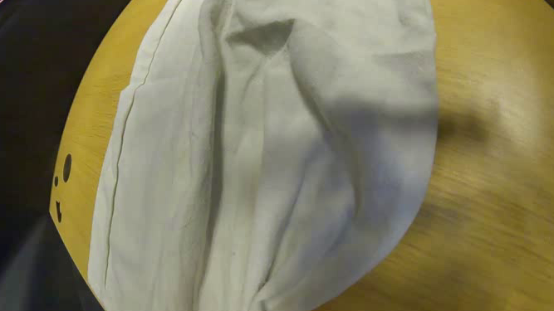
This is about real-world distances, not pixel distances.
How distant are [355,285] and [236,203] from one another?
0.083 m

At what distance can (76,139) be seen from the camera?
390 mm

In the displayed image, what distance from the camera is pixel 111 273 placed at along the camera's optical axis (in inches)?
8.43

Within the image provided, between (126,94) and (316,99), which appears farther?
(126,94)

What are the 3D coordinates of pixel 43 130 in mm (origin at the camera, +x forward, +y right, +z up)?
(420, -501, 105)

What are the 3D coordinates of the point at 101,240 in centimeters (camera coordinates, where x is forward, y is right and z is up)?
(23.8, -19.9, -9.9)

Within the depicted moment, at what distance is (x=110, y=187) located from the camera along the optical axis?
244 millimetres

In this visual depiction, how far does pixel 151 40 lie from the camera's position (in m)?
0.267

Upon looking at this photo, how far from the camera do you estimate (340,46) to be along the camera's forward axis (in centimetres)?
12.9

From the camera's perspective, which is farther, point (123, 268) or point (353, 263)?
point (123, 268)

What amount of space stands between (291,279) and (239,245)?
3.8cm

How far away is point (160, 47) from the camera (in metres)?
0.249

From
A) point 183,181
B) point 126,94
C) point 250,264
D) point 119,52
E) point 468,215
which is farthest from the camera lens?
point 119,52

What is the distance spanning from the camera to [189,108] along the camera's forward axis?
186mm

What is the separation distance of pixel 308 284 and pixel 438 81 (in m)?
0.130

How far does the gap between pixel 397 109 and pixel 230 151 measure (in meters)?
0.097

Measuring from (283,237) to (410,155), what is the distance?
7.4 centimetres

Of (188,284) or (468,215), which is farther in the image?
(188,284)

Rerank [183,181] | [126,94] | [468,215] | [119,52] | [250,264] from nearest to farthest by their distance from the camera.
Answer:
[468,215] → [250,264] → [183,181] → [126,94] → [119,52]

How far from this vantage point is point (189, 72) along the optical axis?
0.669ft

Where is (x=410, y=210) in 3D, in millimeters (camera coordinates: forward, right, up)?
(102, 58, -23)

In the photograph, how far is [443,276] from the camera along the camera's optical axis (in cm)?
8.8

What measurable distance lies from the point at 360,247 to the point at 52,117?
2.118ft
